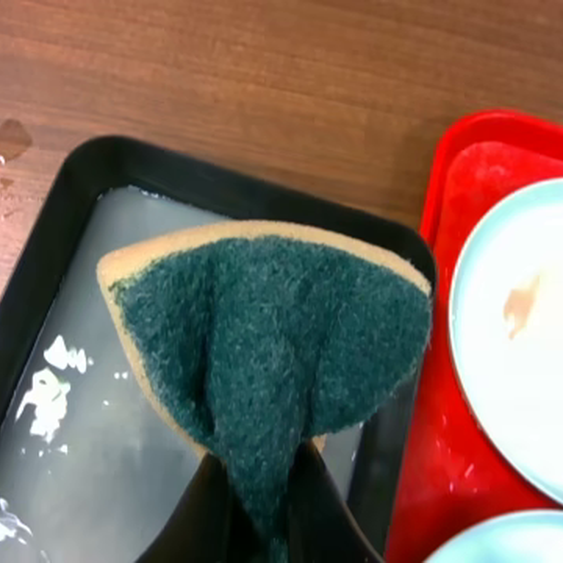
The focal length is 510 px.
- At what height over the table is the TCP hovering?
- 162 mm
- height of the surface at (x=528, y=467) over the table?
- 0 mm
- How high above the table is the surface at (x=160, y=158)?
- 35 mm
